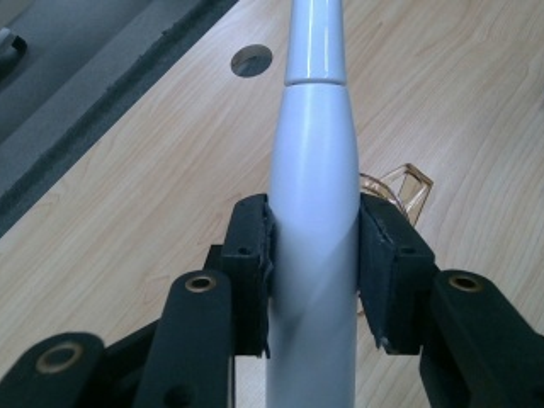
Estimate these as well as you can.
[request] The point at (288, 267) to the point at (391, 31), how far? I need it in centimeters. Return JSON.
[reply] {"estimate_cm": 38.0}
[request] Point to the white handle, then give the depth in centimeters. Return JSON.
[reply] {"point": [313, 170], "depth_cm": 9.3}
